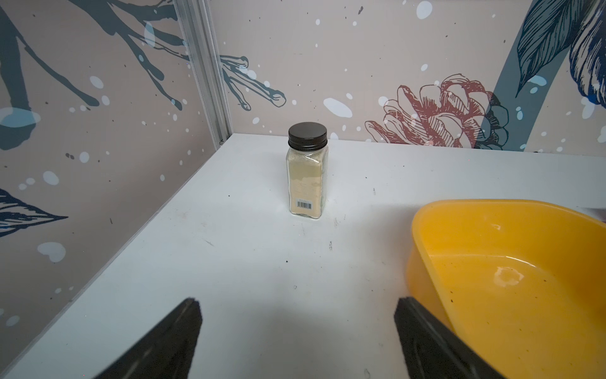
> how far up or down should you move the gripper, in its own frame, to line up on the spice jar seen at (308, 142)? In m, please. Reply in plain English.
You need 0.027 metres up.
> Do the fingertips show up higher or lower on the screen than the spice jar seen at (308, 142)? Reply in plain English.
The fingertips are lower in the picture.
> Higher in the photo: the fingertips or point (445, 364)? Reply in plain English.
The fingertips are higher in the photo.
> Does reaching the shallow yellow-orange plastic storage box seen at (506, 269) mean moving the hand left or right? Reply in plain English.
Right for the shallow yellow-orange plastic storage box.
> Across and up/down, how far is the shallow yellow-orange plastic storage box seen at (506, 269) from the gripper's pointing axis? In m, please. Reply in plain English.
It's 0.200 metres right and 0.073 metres down.
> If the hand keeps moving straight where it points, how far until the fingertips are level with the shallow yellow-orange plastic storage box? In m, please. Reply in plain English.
Approx. 0.086 metres.
